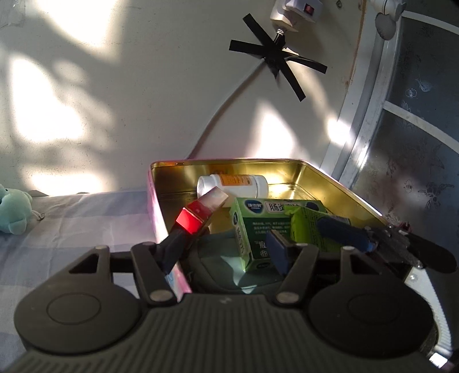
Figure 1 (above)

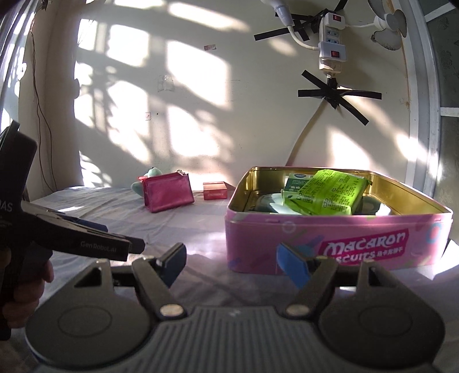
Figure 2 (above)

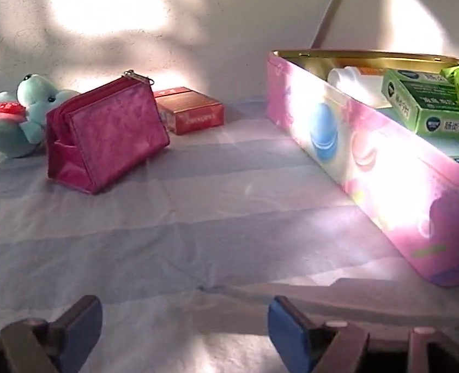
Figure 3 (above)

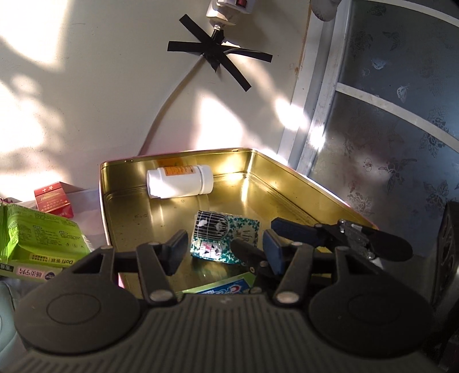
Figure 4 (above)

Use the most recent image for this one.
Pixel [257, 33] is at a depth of 36.1 cm.
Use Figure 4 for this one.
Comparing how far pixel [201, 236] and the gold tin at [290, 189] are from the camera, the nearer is pixel [201, 236].
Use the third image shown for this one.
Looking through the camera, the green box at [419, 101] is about 29.6 cm away.
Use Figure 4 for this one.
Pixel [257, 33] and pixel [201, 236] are 40.4 cm apart.
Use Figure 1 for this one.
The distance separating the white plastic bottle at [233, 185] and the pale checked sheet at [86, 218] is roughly 22.1 cm.
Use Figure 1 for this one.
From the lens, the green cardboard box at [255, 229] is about 20.3 cm away.
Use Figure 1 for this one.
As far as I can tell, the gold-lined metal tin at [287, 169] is 41.0 cm from the camera.
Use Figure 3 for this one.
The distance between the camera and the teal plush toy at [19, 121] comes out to 32.7 cm.
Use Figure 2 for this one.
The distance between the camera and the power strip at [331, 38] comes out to 36.7 cm.
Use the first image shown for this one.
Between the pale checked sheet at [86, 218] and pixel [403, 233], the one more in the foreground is pixel [403, 233].
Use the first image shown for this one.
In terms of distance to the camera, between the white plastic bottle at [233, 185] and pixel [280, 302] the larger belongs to the white plastic bottle at [233, 185].
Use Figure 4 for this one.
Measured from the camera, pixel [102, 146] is 32.4 cm away.
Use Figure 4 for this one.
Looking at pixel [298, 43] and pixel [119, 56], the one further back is pixel [298, 43].
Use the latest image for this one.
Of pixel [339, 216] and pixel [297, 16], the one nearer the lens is pixel [339, 216].
